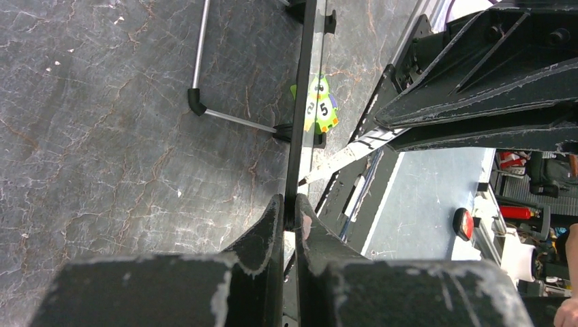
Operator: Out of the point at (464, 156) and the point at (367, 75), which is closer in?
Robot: point at (367, 75)
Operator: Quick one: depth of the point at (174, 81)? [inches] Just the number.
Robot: 10.4
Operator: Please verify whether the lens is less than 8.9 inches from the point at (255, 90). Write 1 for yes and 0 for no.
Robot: 0
